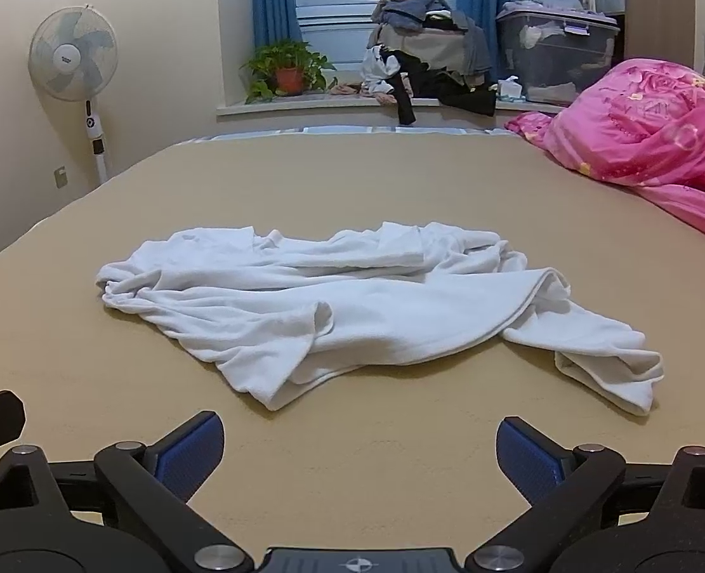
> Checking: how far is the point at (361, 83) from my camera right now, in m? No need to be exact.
2.3
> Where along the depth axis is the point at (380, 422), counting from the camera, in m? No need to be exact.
0.4
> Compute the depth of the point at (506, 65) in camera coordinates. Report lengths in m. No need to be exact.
2.2
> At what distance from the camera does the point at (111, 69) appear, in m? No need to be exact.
1.7
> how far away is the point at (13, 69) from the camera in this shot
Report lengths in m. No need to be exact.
1.5
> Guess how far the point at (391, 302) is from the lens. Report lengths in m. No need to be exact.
0.5
